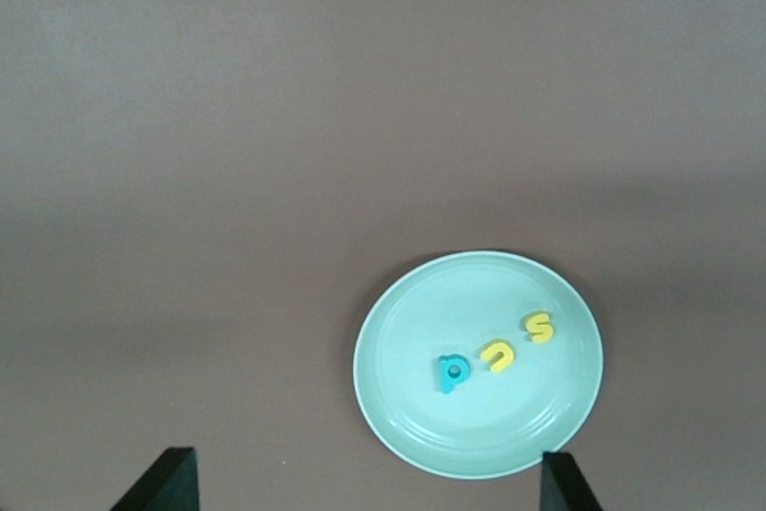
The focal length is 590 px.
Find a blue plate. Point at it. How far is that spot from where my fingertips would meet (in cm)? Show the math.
Where the fingertips would meet: at (374, 464), depth ≈ 16.4 cm
Blue plate: at (489, 429), depth ≈ 50.0 cm
Ahead = object depth - fingertip depth = 50.0 - 16.4 = 33.6 cm
Right of the fingertips ≈ 7.6 cm
Down from the fingertips ≈ 9.3 cm
Total distance = √(ahead² + right² + down²) = √(33.6² + 7.6² + 9.3²) = 35.7 cm
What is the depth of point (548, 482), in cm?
14.0
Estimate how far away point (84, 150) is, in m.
0.44
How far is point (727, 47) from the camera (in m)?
0.43
